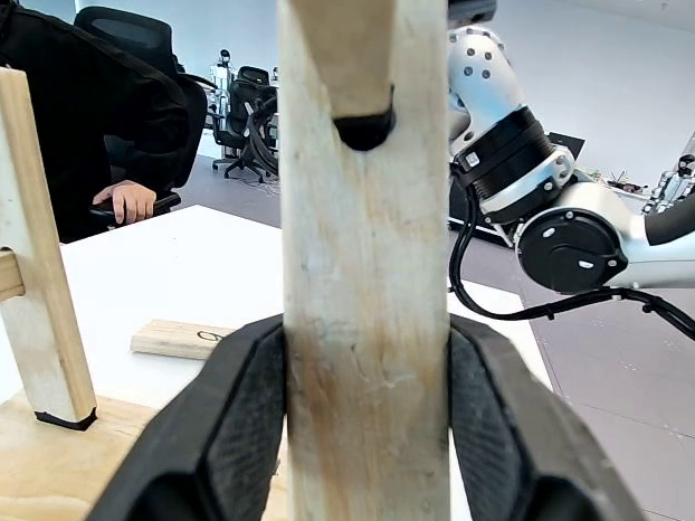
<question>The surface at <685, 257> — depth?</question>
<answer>The surface at <685, 257> sits about 0.214 m away.</answer>
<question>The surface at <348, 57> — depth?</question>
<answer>The surface at <348, 57> sits about 0.063 m away.</answer>
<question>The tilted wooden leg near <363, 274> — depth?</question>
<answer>The tilted wooden leg near <363, 274> sits about 0.078 m away.</answer>
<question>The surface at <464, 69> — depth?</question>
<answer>The surface at <464, 69> sits about 0.234 m away.</answer>
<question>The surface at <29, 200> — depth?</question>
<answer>The surface at <29, 200> sits about 0.186 m away.</answer>
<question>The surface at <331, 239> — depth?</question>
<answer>The surface at <331, 239> sits about 0.078 m away.</answer>
